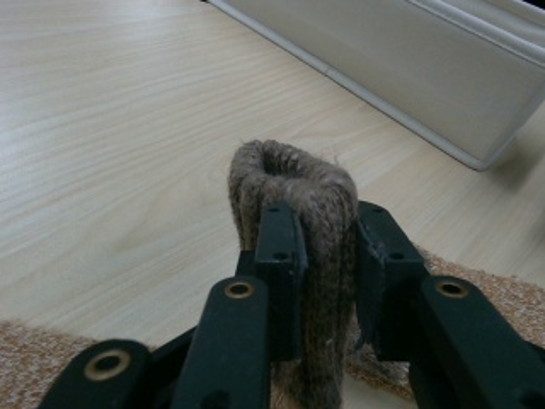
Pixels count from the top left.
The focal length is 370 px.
<question>does the camera sit more than 50cm from point (460,101)
Write 1 for yes and 0 for no.</question>
<answer>0</answer>
<question>Camera-wise, point (145,326) or the sock at (295,191), which is closer?</question>
<answer>The sock at (295,191).</answer>
<question>Estimate, in the real 3D scene, the distance from point (97,270) to the sock at (295,191). Measure in centimetres.</question>
<answer>13.8cm.</answer>
<question>Is the distance from the camera to point (97,270) greater than the distance to point (445,125)? Write 1 for yes and 0 for no.</question>
<answer>0</answer>
<question>Depth to point (533,46), please. Measure in centimetres.</question>
<answer>24.2cm.</answer>
